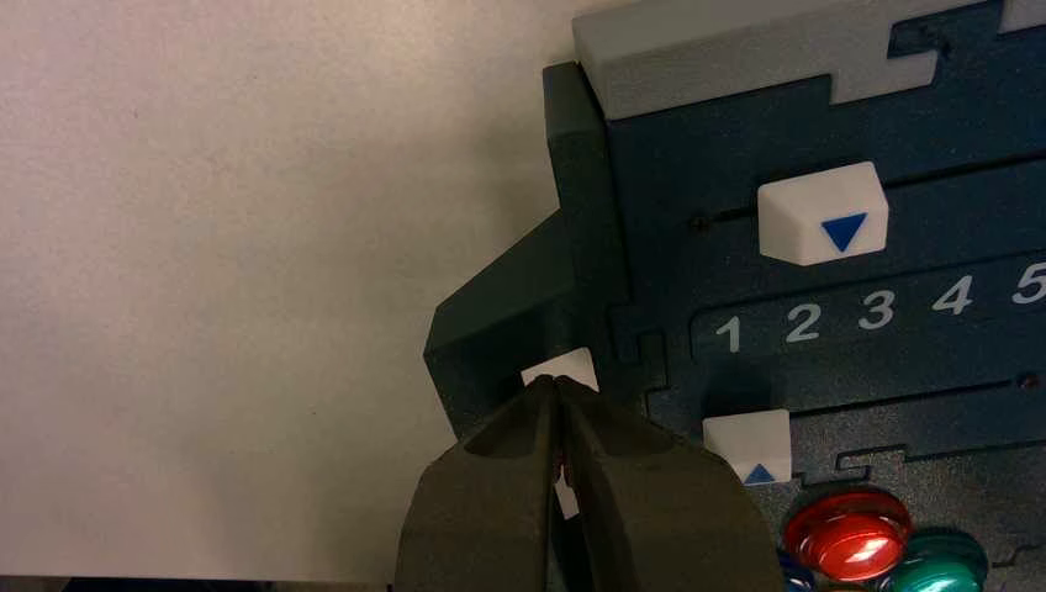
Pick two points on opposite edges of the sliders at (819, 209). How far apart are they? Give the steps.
Actual span ≈ 1.5 cm
Edges: (812, 173), (830, 261)
Span in pixels = sqrt((830 - 812)^2 + (261 - 173)^2) = 90 px
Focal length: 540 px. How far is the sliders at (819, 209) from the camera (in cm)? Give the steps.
Distance from the camera = focal length * actual span / span in pixels = 540 * 1.5 / 90 = 9.0 cm
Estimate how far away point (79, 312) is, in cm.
22.4
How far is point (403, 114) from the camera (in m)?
0.18
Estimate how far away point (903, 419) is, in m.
0.12
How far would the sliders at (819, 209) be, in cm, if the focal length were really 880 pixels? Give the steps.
Distance from the camera = focal length * actual span / span in pixels = 880 * 1.5 / 90 = 14.7 cm
